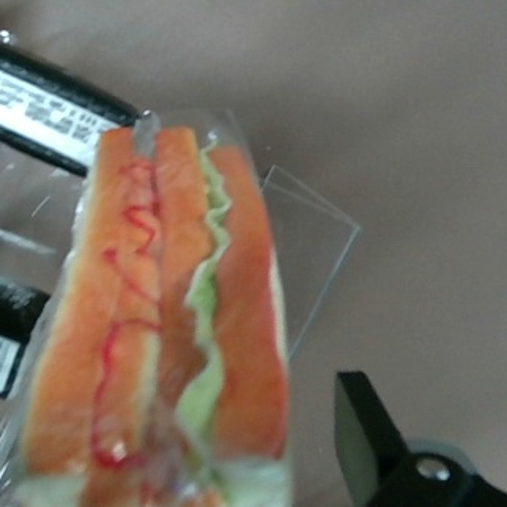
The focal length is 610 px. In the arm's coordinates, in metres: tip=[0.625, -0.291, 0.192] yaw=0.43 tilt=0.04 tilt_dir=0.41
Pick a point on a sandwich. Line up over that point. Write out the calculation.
Sandwich: at (164, 345)
Where the gripper would land: (170, 380)
Error right in the image ≈ 0.001 m
Error up in the image ≈ 0.023 m
Image right, in the arm's axes = (cos(yaw), sin(yaw)) = (cos(0.43), sin(0.43)) = (0.909, 0.417)
Image up, in the arm's axes = (-sin(yaw), cos(yaw)) = (-0.417, 0.909)
Move = error right × image right + error up × image up = 0.001 × (0.909, 0.417) + 0.023 × (-0.417, 0.909) = (-0.009, 0.021) m
Goal = tip + move = (0.625, -0.291) + (-0.009, 0.021) = (0.616, -0.270) m
Length of the move = √((-0.009)² + 0.021²) = 0.023 m
Lined up before the move (within 0.02 m)? 0.023 ≥ 0.02, so no
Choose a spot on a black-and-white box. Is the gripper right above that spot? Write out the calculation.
Black-and-white box: at (22, 101)
Where the gripper would land: (170, 380)
Error right in the image ≈ -0.049 m
Error up in the image ≈ 0.072 m
Image right, in the arm's axes = (cos(yaw), sin(yaw)) = (cos(0.43), sin(0.43)) = (0.909, 0.417)
Image up, in the arm's axes = (-sin(yaw), cos(yaw)) = (-0.417, 0.909)
Move = error right × image right + error up × image up = -0.049 × (0.909, 0.417) + 0.072 × (-0.417, 0.909) = (-0.075, 0.045) m
Goal = tip + move = (0.625, -0.291) + (-0.075, 0.045) = (0.550, -0.246) m
Length of the move = √((-0.075)² + 0.045²) = 0.087 m
Lined up (within 0.02 m)? 0.087 ≥ 0.02, so no
